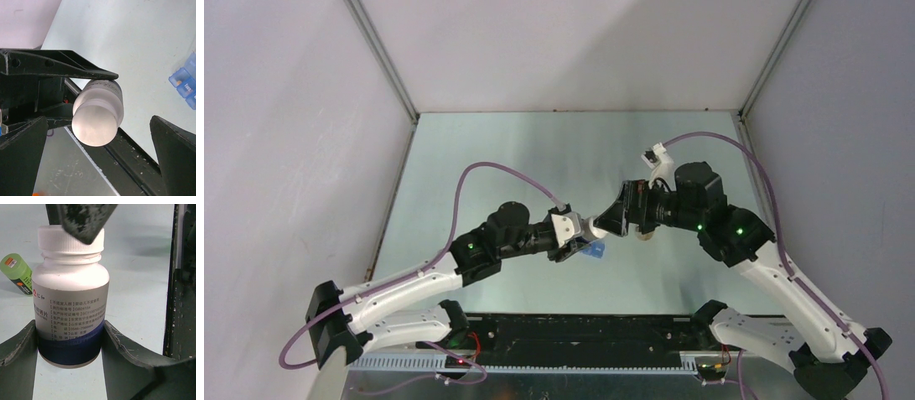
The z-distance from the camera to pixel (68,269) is four inches.
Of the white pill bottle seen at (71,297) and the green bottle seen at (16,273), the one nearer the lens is the white pill bottle.
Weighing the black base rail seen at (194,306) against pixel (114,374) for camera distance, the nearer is pixel (114,374).
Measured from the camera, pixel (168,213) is nineteen inches away.
